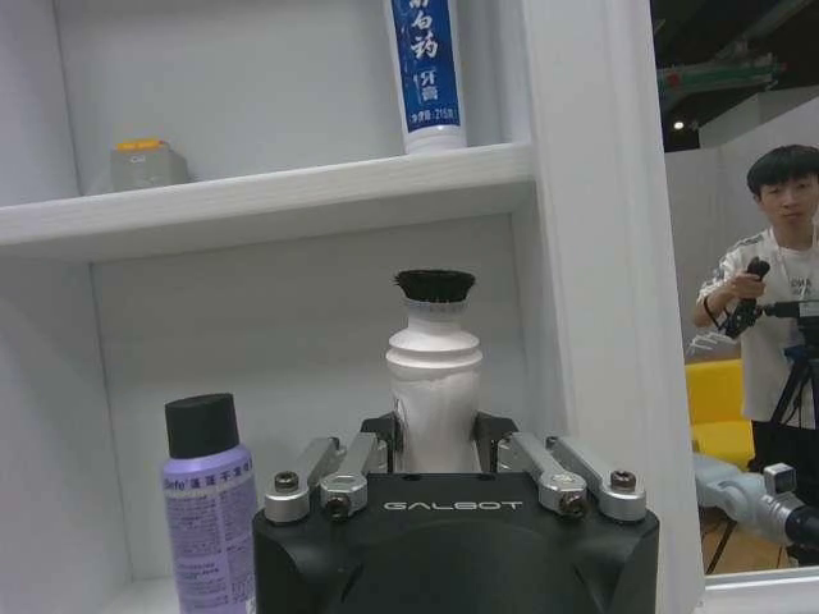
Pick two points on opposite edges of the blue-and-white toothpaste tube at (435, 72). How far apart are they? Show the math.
Real span: about 3.3 cm
Opposite edges: (395, 77), (458, 70)
Span in the image = sqrt((458 - 395)^2 + (77 - 70)^2) = 63 px
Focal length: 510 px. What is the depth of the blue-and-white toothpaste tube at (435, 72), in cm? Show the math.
Distance = focal length * real span / span in the image = 510 * 3.3 / 63 = 26.7 cm
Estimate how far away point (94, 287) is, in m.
0.318
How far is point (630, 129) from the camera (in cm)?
19.7
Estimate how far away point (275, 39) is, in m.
0.307
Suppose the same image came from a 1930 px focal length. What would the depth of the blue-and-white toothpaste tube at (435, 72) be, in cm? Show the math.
Distance = focal length * real span / span in the image = 1930 * 3.3 / 63 = 101.1 cm
